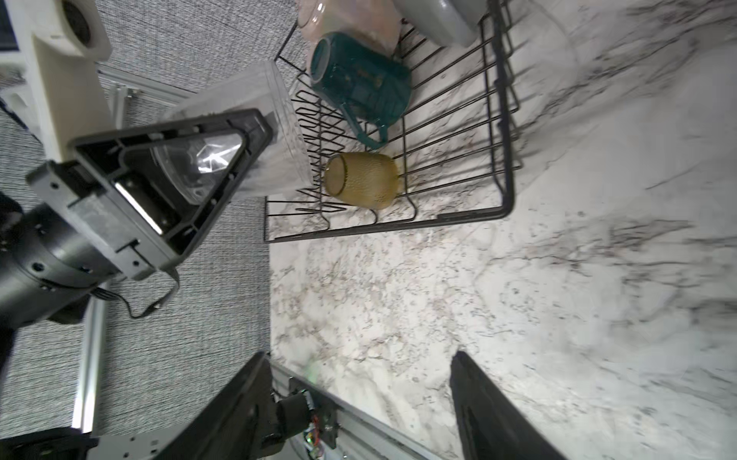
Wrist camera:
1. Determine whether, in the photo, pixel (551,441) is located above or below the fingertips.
below
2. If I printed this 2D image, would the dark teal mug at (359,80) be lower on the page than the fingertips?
no
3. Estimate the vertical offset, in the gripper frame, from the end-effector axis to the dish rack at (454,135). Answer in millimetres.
37 mm up
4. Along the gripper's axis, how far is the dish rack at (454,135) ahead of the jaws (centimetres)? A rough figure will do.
25 cm
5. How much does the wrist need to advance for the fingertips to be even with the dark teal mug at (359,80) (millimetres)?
266 mm
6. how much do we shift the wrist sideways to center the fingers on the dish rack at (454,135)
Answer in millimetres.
116 mm to the right
